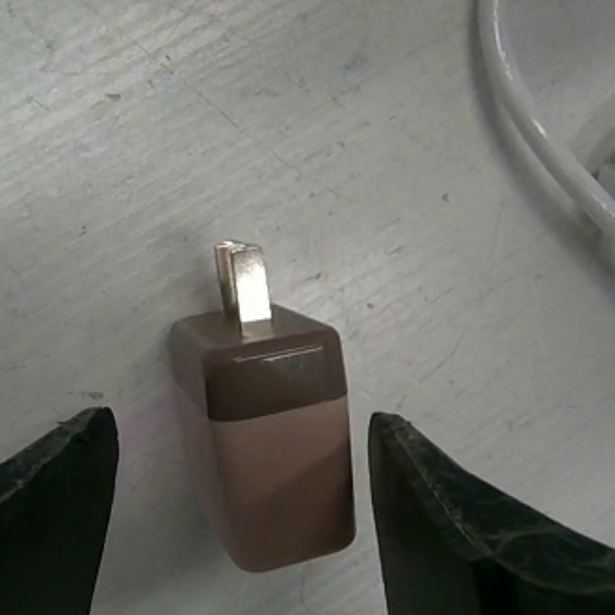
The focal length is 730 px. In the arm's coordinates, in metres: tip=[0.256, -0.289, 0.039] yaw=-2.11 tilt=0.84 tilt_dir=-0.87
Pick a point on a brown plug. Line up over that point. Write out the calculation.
Brown plug: at (257, 366)
Going straight down, the gripper lands at: (240, 428)
Gap right in the image ~ -0.002 m
Gap up in the image ~ 0.015 m
Image right, in the arm's axes = (cos(yaw), sin(yaw)) = (cos(-2.11), sin(-2.11)) = (-0.513, -0.858)
Image up, in the arm's axes = (-sin(yaw), cos(yaw)) = (0.858, -0.513)
Move = gap right * image right + gap up * image up = -0.002 * (-0.513, -0.858) + 0.015 * (0.858, -0.513) = (0.014, -0.006) m
Target = tip + move = (0.256, -0.289) + (0.014, -0.006) = (0.270, -0.295) m
Length of the move = sqrt(0.014**2 + (-0.006)**2) = 0.015 m
Lined up already (within 0.02 m)? 0.015 < 0.02, so yes
